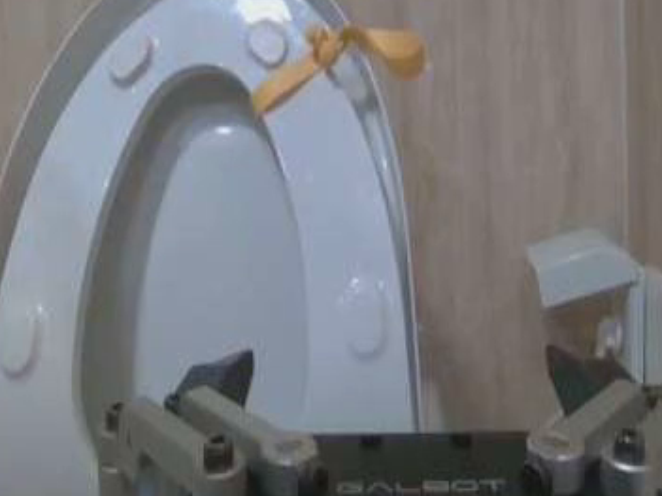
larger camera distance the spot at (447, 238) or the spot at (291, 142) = spot at (447, 238)
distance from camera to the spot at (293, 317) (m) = 0.579
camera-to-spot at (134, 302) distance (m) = 0.604
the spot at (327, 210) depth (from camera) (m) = 0.525
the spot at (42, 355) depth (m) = 0.554
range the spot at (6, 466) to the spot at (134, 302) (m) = 0.144
